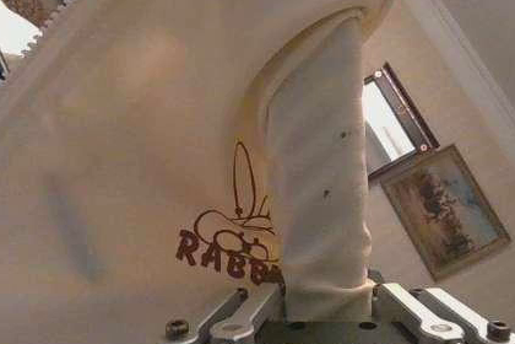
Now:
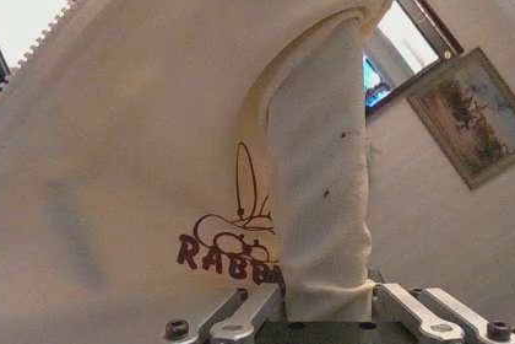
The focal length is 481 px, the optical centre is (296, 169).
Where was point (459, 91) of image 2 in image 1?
[431, 183]
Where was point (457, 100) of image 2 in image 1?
[429, 191]
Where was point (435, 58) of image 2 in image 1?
[412, 149]
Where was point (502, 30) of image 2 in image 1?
[476, 131]
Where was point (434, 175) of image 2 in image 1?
[401, 262]
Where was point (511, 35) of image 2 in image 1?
[485, 136]
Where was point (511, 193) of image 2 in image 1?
[475, 289]
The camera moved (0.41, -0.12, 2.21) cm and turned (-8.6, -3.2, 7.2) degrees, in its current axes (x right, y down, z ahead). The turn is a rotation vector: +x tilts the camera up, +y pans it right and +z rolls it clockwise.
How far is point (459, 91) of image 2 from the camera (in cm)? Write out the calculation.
In image 1: (431, 183)
Lens distortion: small
With the camera's turn undone = (431, 183) rotated by (8.6, 3.2, -7.2) degrees = (458, 91)
Disparity in x = 458 - 459 = -1 px, too small to triangulate
Depth by eye ≈ 345.7 cm
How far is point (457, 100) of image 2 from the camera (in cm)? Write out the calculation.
In image 1: (429, 191)
Lens distortion: small
With the camera's turn undone = (429, 191) rotated by (8.6, 3.2, -7.2) degrees = (457, 99)
Disparity in y = 99 - 100 = -1 px, too small to triangulate
Depth by eye ≈ 346.0 cm
